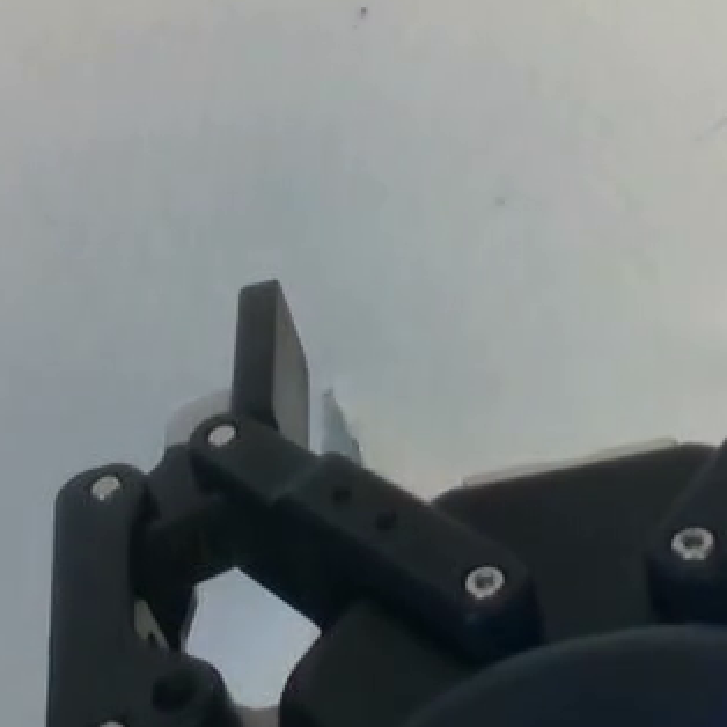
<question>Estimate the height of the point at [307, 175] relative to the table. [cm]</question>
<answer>0</answer>
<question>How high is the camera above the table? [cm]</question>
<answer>42</answer>
